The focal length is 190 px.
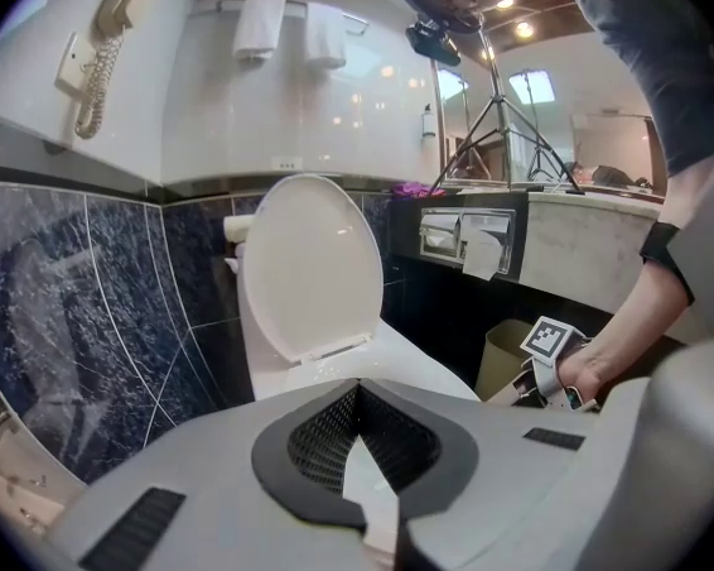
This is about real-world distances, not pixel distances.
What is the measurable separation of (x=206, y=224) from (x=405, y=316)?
0.971m

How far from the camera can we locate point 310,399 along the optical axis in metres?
0.082

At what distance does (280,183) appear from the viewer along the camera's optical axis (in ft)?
1.301

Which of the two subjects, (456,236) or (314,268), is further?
(456,236)

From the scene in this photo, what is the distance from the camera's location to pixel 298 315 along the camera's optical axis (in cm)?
44.2

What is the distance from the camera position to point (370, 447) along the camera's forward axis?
9.3cm

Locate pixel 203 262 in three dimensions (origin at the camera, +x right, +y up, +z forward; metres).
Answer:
(-0.484, 0.073, 0.505)

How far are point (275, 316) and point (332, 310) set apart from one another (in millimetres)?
141

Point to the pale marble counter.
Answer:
(587,254)

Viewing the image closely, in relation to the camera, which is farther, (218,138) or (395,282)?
(395,282)

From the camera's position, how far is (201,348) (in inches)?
22.20

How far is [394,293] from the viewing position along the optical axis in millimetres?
926

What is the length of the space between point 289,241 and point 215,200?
31.8 cm

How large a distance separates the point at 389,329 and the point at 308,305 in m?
0.280

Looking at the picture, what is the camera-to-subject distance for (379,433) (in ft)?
0.280

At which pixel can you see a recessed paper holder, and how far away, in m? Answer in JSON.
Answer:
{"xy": [461, 235], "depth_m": 0.518}

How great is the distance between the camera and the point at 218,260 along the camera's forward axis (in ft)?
1.732

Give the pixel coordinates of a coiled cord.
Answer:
[104, 61]

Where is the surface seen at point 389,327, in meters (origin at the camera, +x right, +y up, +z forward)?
(0.105, -0.138, 0.610)

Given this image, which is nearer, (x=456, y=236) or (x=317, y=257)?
(x=317, y=257)
